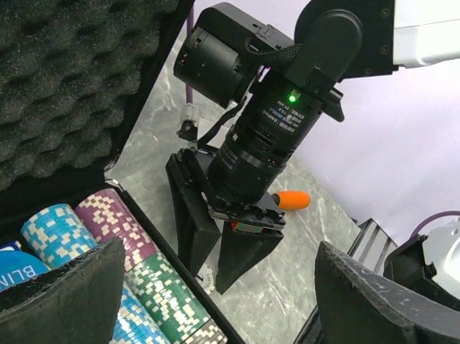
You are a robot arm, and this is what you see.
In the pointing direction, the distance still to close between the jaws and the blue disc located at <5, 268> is 3.7 centimeters.
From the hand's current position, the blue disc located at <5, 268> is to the left.
